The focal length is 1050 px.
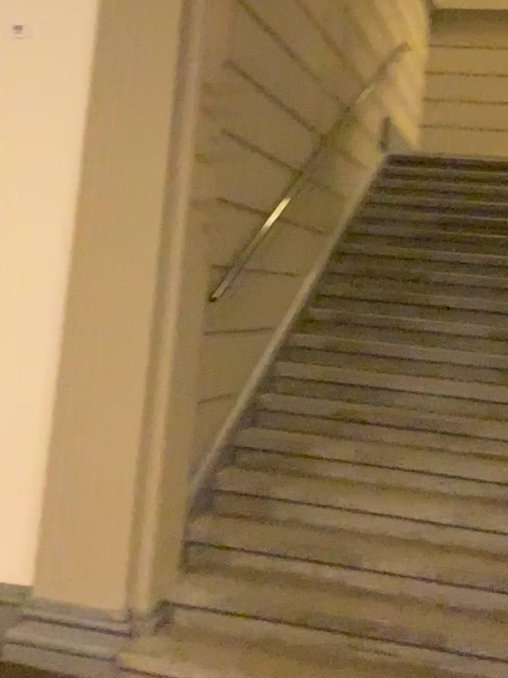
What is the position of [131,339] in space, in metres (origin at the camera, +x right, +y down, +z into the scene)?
(-0.47, 0.00, 4.07)

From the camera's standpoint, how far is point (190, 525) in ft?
15.7

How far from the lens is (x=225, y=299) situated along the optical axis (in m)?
4.72

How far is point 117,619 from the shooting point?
414 cm

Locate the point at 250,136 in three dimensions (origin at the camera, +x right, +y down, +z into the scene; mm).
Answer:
(-18, -894, 4585)

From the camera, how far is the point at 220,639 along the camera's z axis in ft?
13.3

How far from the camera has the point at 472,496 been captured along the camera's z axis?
4760mm

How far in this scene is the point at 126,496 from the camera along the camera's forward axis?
13.5ft

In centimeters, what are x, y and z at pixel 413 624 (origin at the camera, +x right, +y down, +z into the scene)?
(61, 108, 410)

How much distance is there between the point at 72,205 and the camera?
4224 mm

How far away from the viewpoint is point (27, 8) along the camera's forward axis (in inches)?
167

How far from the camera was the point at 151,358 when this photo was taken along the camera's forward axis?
13.3 ft
